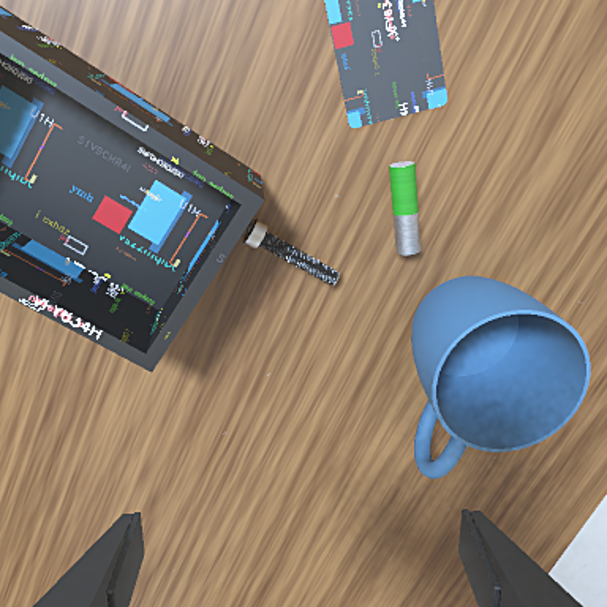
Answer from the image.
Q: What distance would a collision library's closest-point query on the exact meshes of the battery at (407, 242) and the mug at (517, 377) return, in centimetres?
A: 2.6 cm
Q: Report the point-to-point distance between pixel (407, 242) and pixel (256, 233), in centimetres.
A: 8.4 cm
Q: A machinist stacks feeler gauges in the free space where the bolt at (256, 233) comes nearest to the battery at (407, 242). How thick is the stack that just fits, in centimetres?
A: 3.4 cm
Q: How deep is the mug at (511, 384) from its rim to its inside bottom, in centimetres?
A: 6.9 cm
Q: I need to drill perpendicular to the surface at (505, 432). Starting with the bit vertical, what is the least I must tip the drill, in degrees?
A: 89 deg
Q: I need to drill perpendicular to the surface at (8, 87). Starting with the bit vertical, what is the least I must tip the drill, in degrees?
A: 0 deg
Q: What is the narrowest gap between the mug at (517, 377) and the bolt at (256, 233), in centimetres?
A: 5.2 cm
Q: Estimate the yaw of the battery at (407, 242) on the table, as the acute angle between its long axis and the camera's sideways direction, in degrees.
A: 82 deg
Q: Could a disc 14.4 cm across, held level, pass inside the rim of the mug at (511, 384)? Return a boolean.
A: False
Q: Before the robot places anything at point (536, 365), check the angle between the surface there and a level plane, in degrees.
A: 83 deg
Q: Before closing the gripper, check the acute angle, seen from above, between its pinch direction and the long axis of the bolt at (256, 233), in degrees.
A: 32 deg
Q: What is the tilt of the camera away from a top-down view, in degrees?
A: 22 deg
